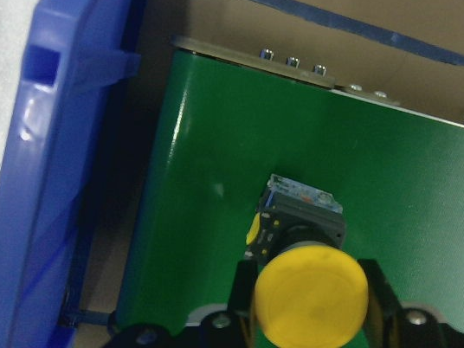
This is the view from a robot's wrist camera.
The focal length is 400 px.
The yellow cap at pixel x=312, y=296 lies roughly 1.3in from the fingertips.
